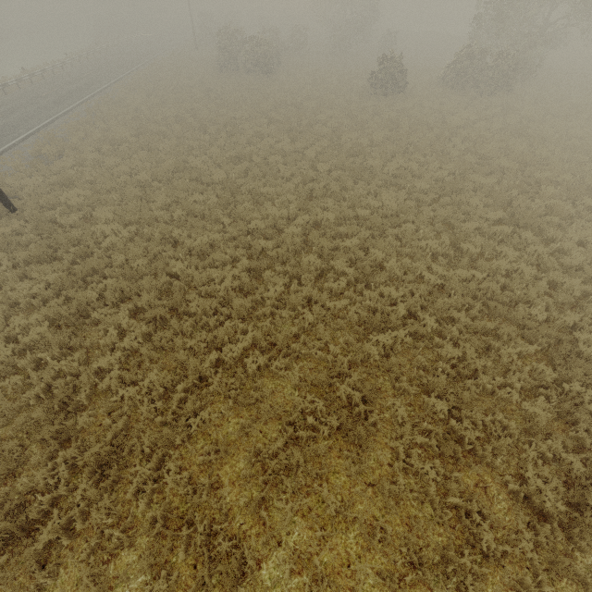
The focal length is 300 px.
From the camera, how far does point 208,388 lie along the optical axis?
675 centimetres

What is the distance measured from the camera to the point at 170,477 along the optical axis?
530cm

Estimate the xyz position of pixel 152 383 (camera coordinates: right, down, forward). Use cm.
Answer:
(-323, 196, 664)

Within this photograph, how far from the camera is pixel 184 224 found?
11750mm

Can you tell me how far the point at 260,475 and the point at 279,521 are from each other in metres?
0.78

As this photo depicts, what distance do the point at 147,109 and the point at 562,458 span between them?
28218 millimetres

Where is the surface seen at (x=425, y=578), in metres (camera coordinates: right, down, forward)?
(2.00, 4.34, 4.55)

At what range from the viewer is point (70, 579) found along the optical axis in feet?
15.6

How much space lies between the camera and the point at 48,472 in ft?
18.6

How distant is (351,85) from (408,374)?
26.8 meters

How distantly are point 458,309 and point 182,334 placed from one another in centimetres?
769

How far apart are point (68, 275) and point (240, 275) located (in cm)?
579

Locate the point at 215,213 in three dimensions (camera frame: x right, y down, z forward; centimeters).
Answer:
(-311, -318, 1138)

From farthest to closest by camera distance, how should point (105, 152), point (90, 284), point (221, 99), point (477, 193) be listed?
point (221, 99) → point (105, 152) → point (477, 193) → point (90, 284)

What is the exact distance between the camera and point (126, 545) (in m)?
4.87

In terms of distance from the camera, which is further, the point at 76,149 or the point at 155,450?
the point at 76,149

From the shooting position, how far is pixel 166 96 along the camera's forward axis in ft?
75.0

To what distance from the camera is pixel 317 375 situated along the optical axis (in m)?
7.16

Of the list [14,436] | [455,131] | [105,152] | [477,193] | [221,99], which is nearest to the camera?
[14,436]

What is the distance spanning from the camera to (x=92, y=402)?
6766mm

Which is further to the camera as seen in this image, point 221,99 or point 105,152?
point 221,99

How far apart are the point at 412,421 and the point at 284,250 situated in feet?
20.0

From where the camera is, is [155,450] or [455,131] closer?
[155,450]
